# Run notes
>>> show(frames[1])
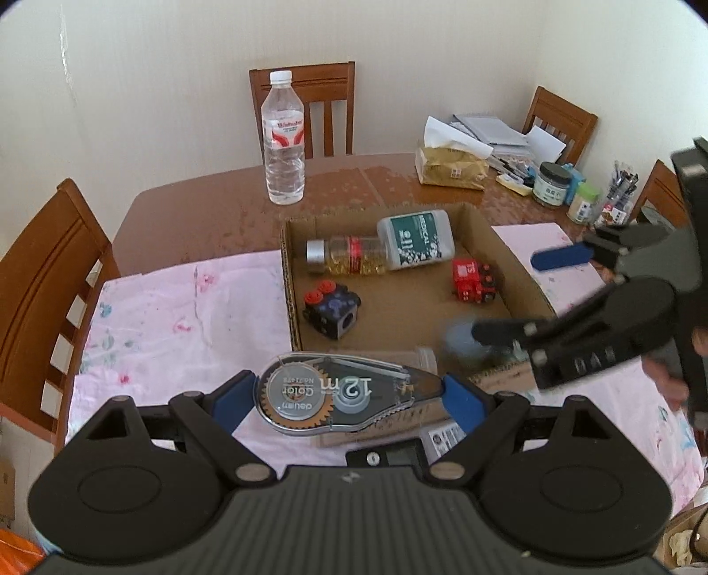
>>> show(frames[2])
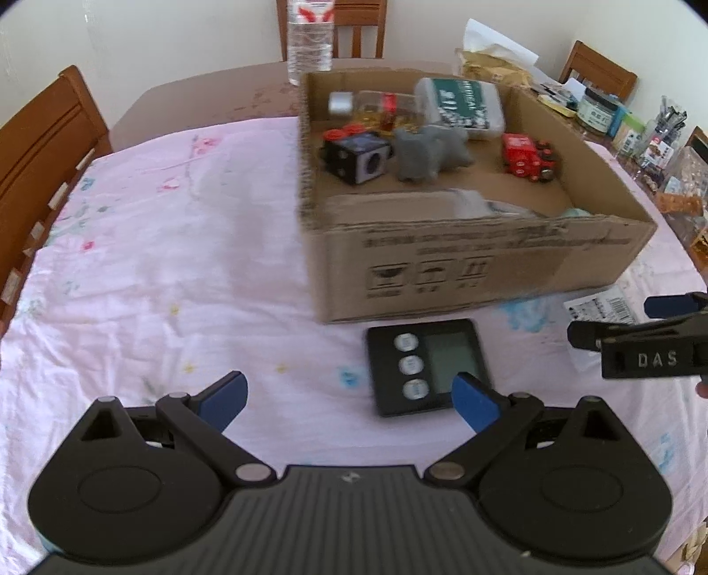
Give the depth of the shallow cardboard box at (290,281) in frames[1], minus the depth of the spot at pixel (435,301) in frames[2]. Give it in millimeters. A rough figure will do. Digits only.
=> 126
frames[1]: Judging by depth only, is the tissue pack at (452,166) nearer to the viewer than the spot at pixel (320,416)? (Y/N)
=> N
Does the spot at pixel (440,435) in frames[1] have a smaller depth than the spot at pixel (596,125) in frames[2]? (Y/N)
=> Y
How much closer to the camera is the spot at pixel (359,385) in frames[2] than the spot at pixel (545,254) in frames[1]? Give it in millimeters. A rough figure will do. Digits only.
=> 59
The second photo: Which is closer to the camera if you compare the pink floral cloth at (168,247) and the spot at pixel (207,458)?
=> spot at pixel (207,458)
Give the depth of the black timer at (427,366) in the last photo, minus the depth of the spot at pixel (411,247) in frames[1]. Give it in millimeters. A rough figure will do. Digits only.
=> -201
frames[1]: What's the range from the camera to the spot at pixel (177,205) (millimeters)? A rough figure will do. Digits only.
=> 535
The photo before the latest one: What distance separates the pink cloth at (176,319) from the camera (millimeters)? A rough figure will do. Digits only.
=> 356
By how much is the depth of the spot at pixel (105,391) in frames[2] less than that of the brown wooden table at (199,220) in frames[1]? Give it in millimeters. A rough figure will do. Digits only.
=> 344
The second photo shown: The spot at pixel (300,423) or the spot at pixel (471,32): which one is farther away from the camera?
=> spot at pixel (471,32)
